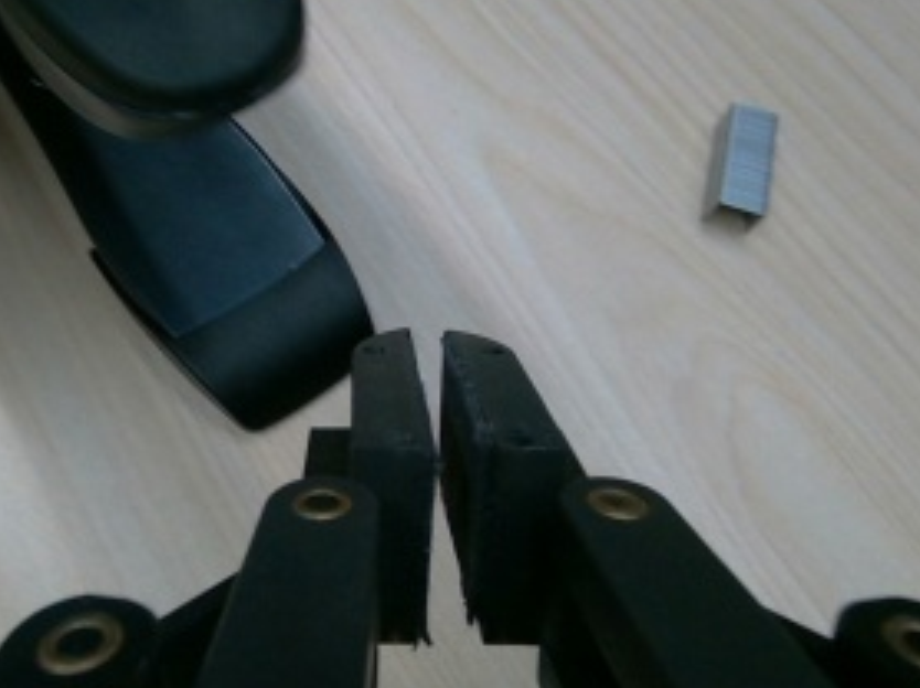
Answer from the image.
To put a marker next to the light grey plastic pusher block @ (742, 176) on the side farthest from the black stapler @ (137, 41), should it go on the right or left of the light grey plastic pusher block @ (742, 176) in the photo? Answer: right
Knock the light grey plastic pusher block @ (742, 176) into the black stapler @ (137, 41): which way does the black stapler @ (137, 41) go on camera, right or left? Answer: left
